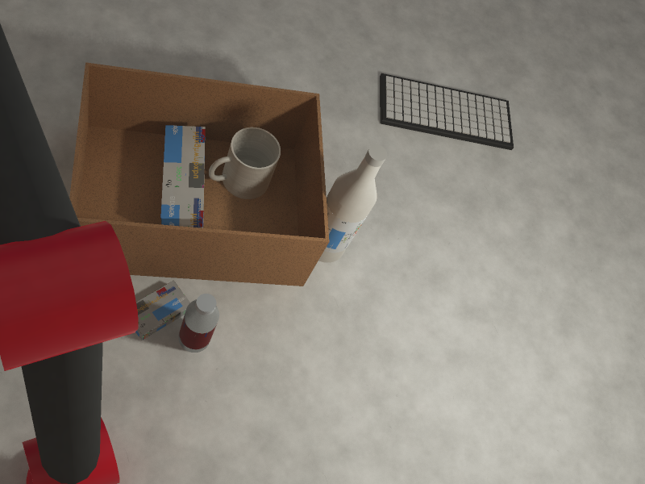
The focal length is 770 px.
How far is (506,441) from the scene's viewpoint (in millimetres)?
1332

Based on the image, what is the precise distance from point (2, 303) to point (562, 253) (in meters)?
1.250

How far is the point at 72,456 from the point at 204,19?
40.38 inches

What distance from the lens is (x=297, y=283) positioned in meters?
1.356

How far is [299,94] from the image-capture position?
4.451 ft

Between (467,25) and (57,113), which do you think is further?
(467,25)

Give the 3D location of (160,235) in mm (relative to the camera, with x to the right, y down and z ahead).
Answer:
(-248, -11, 1176)

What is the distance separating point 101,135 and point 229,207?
26.8 cm

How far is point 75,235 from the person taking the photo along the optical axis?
0.582 meters

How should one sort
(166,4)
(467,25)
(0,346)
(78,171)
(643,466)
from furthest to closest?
(467,25), (166,4), (643,466), (78,171), (0,346)

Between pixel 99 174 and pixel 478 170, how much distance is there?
0.766 metres

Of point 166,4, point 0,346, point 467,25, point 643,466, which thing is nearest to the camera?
point 0,346

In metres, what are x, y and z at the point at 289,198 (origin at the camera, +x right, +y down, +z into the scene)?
(-0.063, -0.081, 1.445)

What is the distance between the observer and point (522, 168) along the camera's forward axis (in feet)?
5.399

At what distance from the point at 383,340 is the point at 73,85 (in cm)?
74.6

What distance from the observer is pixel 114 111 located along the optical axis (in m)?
1.370

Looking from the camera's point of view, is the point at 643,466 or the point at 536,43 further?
the point at 536,43

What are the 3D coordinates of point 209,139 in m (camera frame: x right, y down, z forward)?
(-0.216, -0.194, 1.459)

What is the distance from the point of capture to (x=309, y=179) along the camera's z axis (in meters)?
1.365

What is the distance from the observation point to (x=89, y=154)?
4.510ft

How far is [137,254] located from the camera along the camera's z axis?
1227 mm

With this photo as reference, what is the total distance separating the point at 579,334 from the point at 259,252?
26.12 inches
